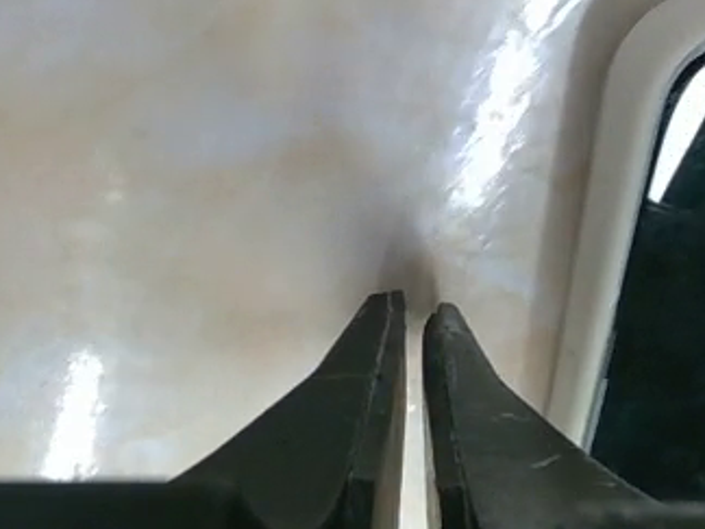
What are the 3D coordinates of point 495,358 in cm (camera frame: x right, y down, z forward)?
(2.5, 1.6, 16.1)

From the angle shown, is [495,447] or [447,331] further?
[447,331]

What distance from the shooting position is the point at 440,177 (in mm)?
140

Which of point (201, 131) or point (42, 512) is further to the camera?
point (201, 131)

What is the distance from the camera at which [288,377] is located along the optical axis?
0.157 meters

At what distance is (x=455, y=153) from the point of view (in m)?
0.138

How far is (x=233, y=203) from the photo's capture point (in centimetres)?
13.8

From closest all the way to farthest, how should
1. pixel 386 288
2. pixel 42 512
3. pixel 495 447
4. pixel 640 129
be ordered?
pixel 42 512, pixel 495 447, pixel 640 129, pixel 386 288

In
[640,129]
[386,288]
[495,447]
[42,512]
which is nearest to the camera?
[42,512]

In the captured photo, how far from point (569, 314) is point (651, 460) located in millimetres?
30

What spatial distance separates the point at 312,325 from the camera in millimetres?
152

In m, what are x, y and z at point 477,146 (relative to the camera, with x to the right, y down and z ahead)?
(0.019, -0.017, 0.138)

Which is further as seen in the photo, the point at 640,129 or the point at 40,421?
the point at 40,421

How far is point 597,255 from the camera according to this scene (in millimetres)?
141

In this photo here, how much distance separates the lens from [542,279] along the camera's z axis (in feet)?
0.502

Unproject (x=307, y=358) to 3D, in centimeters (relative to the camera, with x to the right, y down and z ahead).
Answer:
(-0.7, 1.5, 15.5)

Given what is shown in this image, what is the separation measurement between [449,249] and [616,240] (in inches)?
1.03

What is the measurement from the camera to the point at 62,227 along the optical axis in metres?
0.136

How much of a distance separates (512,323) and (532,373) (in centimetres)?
1.2

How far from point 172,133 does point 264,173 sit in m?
0.014

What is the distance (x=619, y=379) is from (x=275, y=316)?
5.6 cm

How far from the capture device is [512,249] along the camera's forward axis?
149mm

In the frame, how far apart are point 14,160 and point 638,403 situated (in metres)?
0.102
